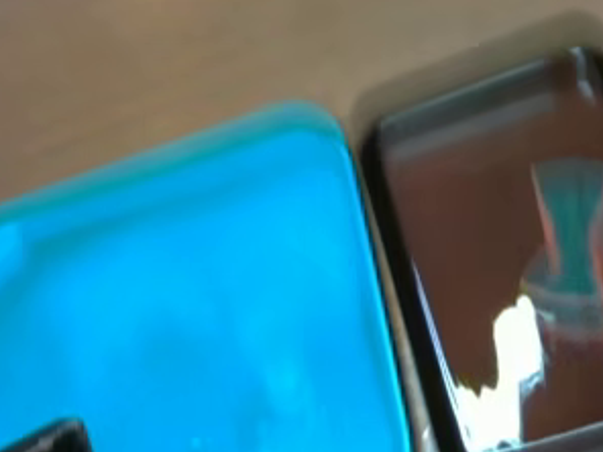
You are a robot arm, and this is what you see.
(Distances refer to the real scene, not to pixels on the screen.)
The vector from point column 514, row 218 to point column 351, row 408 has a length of 0.174 m.
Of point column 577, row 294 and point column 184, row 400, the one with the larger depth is point column 184, row 400.
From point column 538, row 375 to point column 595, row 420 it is 0.044 m.
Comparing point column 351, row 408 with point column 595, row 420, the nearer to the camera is point column 595, row 420.
